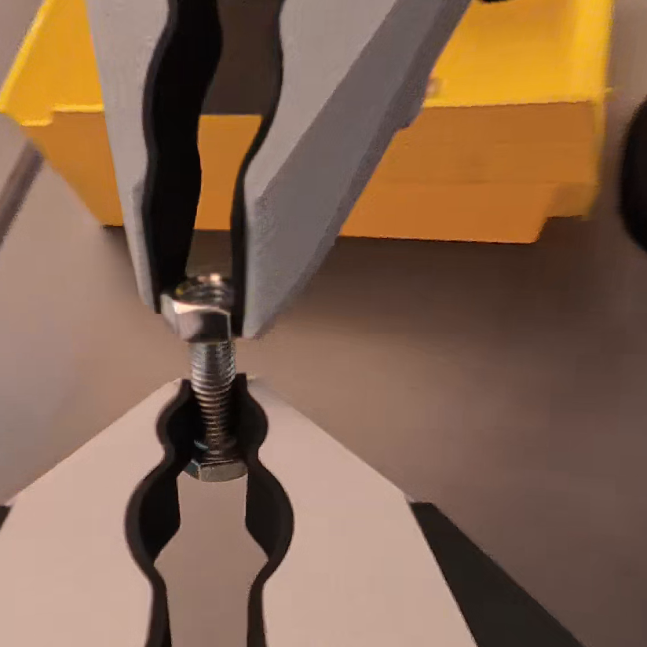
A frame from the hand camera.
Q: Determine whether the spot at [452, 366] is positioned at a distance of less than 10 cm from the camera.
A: no
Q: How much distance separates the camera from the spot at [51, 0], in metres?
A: 0.375 m
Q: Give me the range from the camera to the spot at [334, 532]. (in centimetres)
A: 8.7 cm
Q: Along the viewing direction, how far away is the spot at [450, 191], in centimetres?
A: 34.1 cm
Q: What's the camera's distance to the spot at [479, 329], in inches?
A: 13.8 in
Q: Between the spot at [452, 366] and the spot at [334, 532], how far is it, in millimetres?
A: 260 mm
